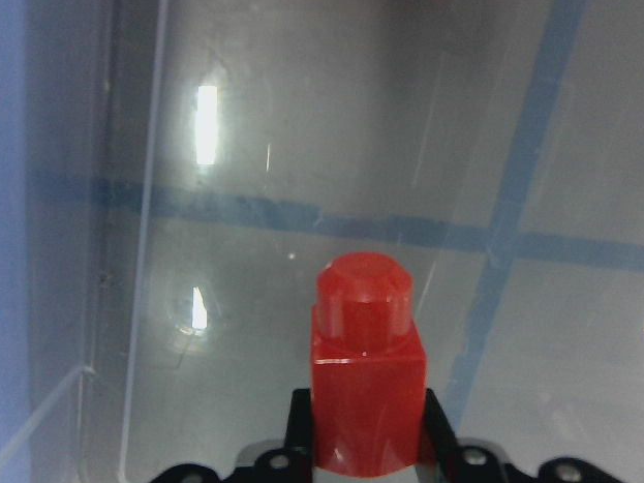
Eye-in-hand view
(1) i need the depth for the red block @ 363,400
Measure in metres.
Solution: 0.126 metres
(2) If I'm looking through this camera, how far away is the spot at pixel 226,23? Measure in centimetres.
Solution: 13.2 centimetres
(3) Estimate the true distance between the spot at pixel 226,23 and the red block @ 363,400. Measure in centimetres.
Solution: 10.8 centimetres
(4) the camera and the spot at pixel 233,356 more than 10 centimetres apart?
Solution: yes
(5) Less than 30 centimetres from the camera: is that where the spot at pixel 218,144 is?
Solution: yes
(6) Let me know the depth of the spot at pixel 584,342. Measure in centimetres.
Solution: 18.0 centimetres
